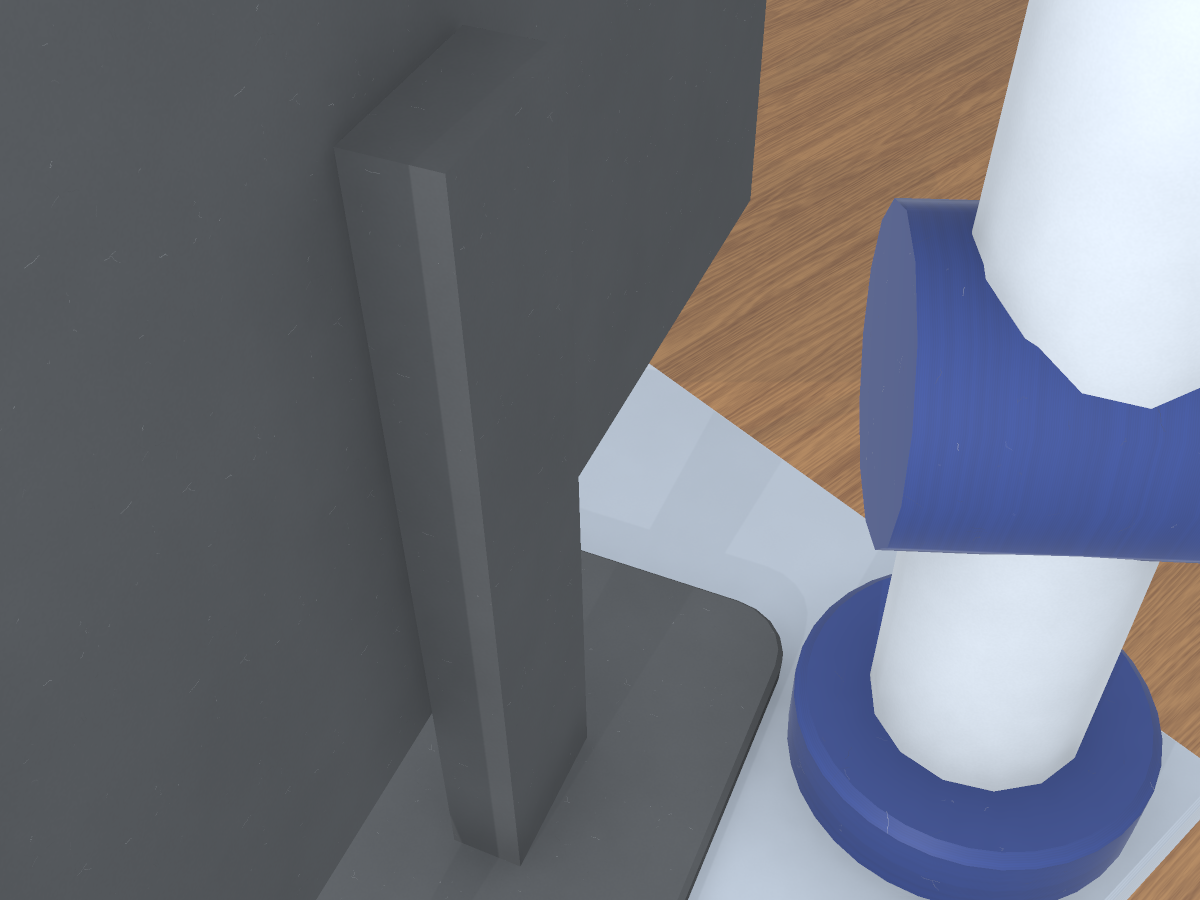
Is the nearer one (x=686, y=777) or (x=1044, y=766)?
(x=1044, y=766)

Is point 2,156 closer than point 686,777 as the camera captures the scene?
Yes

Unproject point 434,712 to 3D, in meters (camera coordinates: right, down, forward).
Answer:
(-0.050, 0.079, 0.399)

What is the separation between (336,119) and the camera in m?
0.264

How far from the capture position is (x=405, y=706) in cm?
38.3

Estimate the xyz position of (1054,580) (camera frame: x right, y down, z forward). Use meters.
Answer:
(0.124, 0.035, 0.362)

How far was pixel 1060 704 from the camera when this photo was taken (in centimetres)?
40.4

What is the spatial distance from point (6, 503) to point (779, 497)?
1.340ft

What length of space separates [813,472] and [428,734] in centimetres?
141.3

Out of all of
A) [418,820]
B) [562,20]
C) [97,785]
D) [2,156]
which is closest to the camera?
[2,156]

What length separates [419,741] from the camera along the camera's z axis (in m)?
0.480

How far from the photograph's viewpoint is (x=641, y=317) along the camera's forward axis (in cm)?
49.2

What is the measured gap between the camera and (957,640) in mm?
395

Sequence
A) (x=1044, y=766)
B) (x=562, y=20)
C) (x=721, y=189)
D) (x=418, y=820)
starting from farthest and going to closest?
(x=721, y=189) → (x=418, y=820) → (x=1044, y=766) → (x=562, y=20)

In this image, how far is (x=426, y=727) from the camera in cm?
48.5

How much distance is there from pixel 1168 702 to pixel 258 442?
1525mm

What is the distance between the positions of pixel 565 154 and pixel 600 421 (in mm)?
181

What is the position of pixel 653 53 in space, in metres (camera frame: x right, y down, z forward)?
(0.017, -0.127, 0.425)

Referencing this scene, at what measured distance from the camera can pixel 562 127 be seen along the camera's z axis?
11.94 inches

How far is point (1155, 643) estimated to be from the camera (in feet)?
5.352

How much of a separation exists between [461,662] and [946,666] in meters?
0.148

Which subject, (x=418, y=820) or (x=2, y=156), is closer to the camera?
(x=2, y=156)

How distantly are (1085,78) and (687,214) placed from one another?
0.254m
